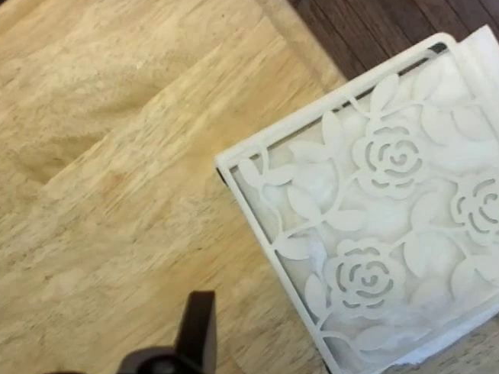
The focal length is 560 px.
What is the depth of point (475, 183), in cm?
33.1
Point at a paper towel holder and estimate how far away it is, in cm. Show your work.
Pixel: (397, 224)
Edge pixels: (336, 90), (466, 321)
Size in the image = sqrt((466 - 336)^2 + (321 - 90)^2) = 265 px
Physical size ≈ 15.6 cm
Distance = focal length * physical size / size in the image = 560 * 15.6 / 265 = 33.0 cm
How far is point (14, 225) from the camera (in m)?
0.368
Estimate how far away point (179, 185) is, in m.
0.366
